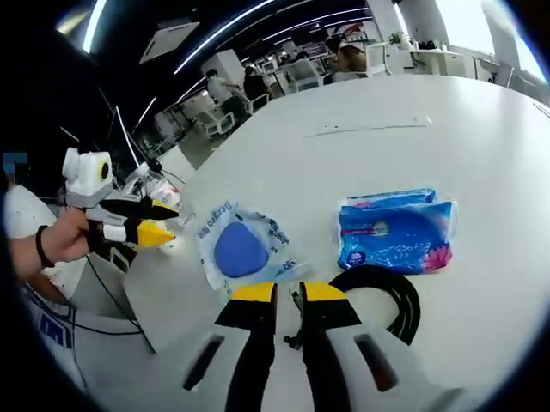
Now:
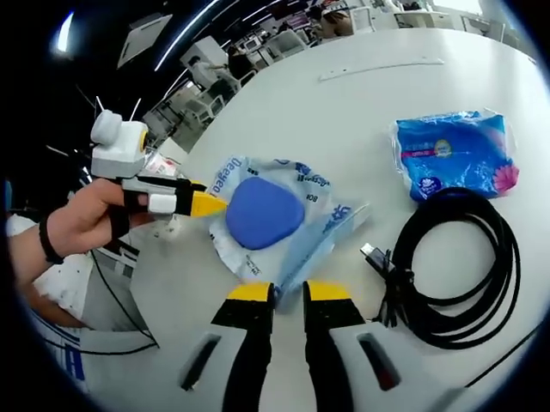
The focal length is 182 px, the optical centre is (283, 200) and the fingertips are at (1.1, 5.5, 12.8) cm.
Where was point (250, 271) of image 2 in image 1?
[226, 292]
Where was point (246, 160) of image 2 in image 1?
[235, 206]
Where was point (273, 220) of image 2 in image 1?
[246, 259]
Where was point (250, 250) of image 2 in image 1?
[228, 276]
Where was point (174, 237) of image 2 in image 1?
[173, 253]
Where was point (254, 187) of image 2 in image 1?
[238, 231]
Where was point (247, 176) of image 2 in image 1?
[234, 220]
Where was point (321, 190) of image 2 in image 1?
[281, 246]
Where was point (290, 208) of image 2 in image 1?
[258, 253]
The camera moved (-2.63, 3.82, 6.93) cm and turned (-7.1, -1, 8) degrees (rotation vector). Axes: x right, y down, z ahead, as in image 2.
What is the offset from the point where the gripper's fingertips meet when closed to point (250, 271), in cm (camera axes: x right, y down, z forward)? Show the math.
Same point in image 1: (226, 292)
Lens distortion: too large to triangulate
Estimated depth ≈ 15.0 cm
Right of the camera ≈ -2.9 cm
Down from the camera ≈ 6.3 cm
From the fingertips = (right, down, depth) − fingertips = (-2.9, 6.3, 15.0) − (1.1, 5.5, 12.8) = (-4.0, 0.8, 2.2) cm
Is that point where the fingertips would close? no
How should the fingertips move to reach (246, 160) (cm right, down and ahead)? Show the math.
Same point in image 1: (235, 206)
Lens distortion: small
Without the rotation = (235, 206) rotated by (7.1, 1, -8) degrees = (238, 190)
Shift in y = 190 − 160 = 30 px
Pixels from centre = 190 − 200 = -10 px
Depth = (focal length × move down − pixels from centre × move ahead) ÷ shift = (182 × 3.82 − (-10) × 6.93) ÷ 30 = (695.24 − (-69.3)) ÷ 30 = 764.54 ÷ 30 = 25.5 cm
Right of the camera ≈ -5.4 cm
Down from the camera ≈ -5.9 cm
From the fingertips = (right, down, depth) − fingertips = (-5.4, -5.9, 25.5) − (1.1, 5.5, 12.8) = (-6.5, -11.4, 12.7) cm
Is that point where the fingertips would close? no
